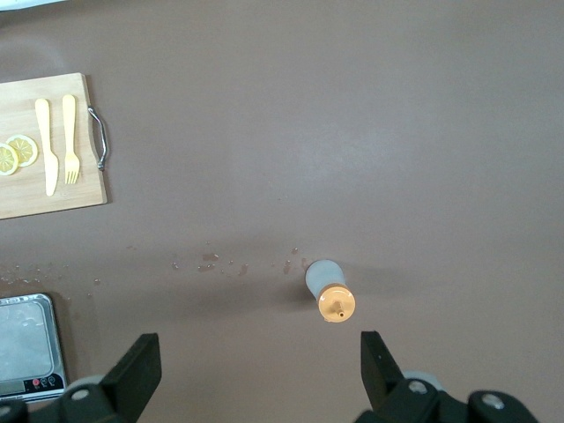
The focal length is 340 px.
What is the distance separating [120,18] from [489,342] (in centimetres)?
92.7

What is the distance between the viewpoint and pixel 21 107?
61.0 cm

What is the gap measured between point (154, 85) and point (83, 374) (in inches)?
22.62

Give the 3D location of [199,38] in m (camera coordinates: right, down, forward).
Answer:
(-0.155, -0.320, 0.620)

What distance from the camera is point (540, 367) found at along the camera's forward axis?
65.8cm

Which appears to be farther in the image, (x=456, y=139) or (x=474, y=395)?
(x=456, y=139)

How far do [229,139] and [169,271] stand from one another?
0.274 metres

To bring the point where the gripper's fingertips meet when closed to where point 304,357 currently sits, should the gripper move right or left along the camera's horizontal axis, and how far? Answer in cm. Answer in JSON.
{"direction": "right", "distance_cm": 5.0}

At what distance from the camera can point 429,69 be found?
62.3cm

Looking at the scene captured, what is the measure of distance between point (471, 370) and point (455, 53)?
0.605 m

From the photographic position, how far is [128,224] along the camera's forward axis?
0.642m

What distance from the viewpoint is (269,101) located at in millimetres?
627

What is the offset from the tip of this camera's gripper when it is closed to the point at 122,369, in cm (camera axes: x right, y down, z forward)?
(-4.6, -0.5, -4.6)

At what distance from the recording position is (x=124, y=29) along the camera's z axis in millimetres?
619

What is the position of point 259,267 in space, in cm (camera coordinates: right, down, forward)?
(-4.7, 10.3, 64.6)

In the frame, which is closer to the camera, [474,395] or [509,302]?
[474,395]

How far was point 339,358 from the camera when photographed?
2.156 ft

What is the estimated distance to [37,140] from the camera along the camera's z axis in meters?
0.611

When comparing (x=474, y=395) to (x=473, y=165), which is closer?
(x=474, y=395)

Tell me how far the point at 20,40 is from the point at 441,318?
3.088ft

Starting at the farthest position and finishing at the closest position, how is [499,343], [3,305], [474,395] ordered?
[499,343], [3,305], [474,395]

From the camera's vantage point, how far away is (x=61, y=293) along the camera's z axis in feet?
2.132

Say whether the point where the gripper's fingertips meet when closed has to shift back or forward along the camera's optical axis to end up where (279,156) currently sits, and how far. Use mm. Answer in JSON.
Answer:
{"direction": "forward", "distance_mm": 470}

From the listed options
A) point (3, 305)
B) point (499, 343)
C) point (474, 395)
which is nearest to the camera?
point (474, 395)

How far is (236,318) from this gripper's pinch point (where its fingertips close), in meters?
0.515

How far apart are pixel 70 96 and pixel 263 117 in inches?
13.95

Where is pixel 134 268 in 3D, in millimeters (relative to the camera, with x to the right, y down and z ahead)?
(-285, 106, 647)
